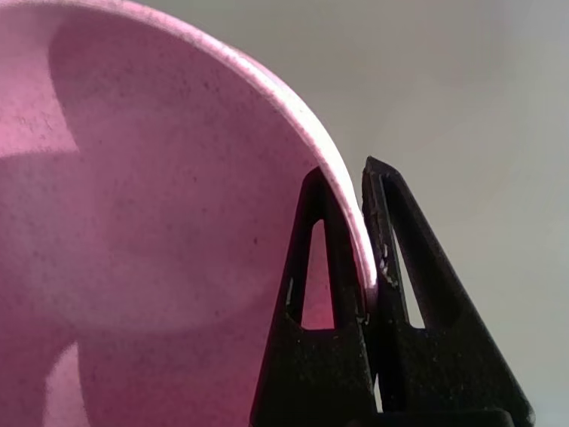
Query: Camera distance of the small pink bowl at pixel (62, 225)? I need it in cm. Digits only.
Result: 17.4
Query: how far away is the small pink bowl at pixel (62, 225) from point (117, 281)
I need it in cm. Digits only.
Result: 2.7
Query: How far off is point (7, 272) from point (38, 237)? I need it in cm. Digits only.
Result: 1.5
